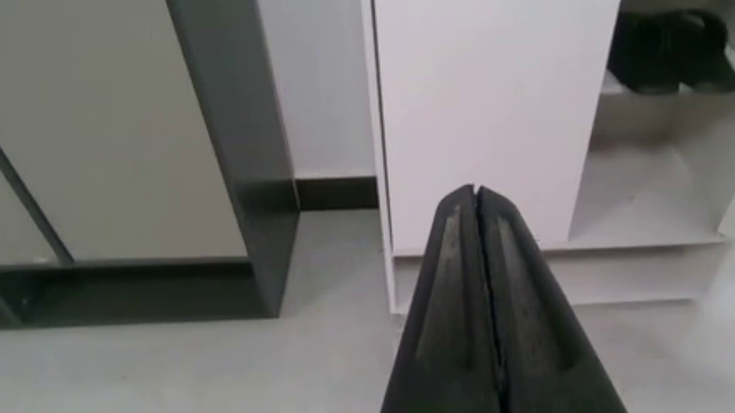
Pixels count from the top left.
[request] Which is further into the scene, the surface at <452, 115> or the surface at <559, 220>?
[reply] the surface at <559, 220>
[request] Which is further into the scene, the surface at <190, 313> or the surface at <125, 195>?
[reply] the surface at <190, 313>
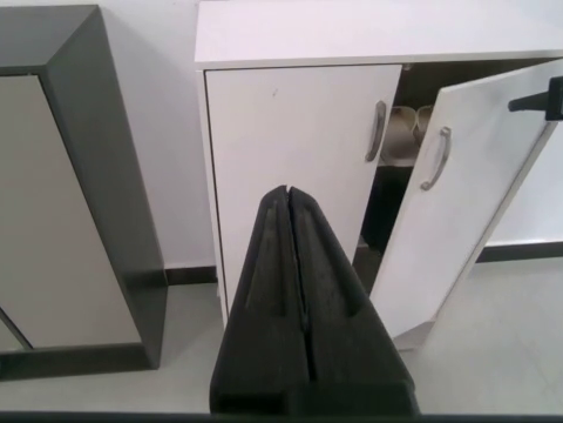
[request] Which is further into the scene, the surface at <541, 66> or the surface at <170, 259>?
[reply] the surface at <170, 259>
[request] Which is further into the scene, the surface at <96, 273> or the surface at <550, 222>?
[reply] the surface at <550, 222>
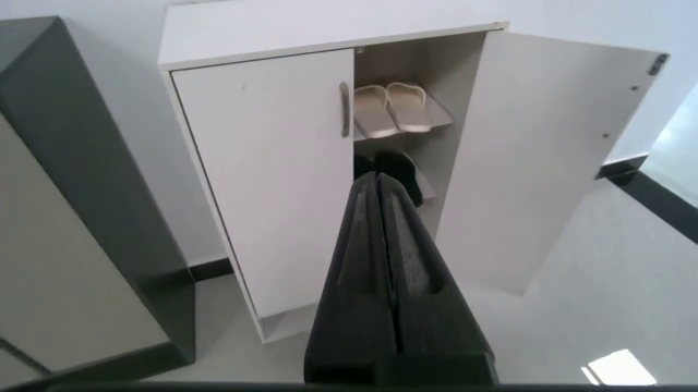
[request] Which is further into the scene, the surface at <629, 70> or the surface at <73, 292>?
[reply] the surface at <73, 292>
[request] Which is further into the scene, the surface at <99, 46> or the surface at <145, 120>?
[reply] the surface at <145, 120>
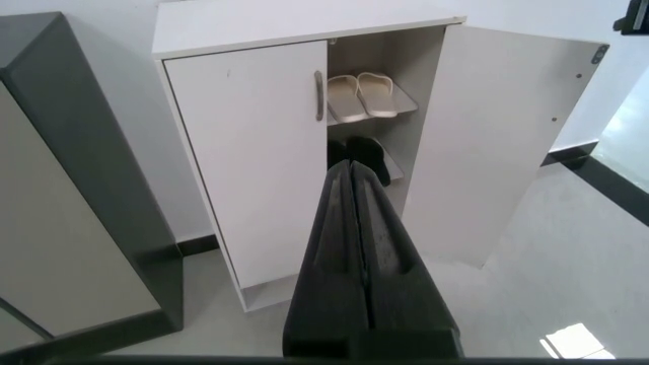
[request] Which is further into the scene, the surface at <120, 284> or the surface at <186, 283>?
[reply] the surface at <186, 283>
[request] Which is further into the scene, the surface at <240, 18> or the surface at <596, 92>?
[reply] the surface at <596, 92>
